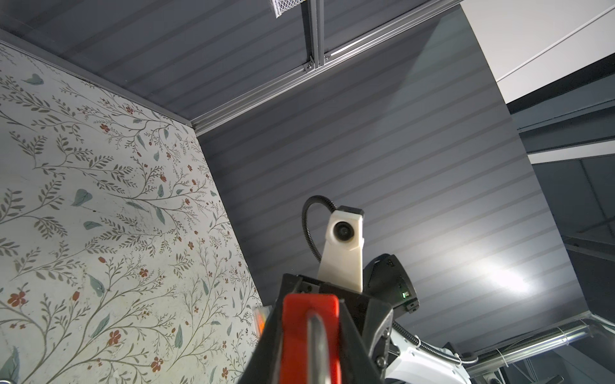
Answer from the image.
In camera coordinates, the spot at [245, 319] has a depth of 22.2 in.
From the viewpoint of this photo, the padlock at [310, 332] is 2.9 in away.
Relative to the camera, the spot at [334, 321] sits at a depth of 2.9 in.
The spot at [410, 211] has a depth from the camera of 27.4 in.
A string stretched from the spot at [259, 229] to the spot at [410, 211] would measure 19.8 in.
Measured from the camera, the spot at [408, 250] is 27.6 in away.
